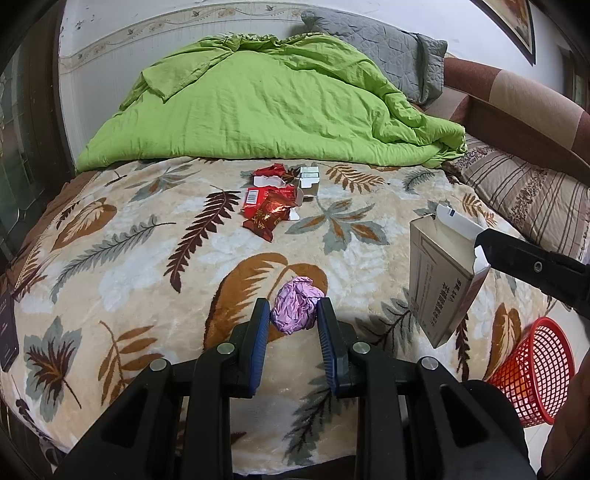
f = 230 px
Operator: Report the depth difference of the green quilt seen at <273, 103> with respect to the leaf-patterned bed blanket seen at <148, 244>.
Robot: about 0.271 metres
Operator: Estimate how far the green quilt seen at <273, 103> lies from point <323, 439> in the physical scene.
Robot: about 0.704 metres
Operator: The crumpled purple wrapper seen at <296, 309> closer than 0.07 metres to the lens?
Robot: no
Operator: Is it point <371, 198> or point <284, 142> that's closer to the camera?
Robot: point <371, 198>
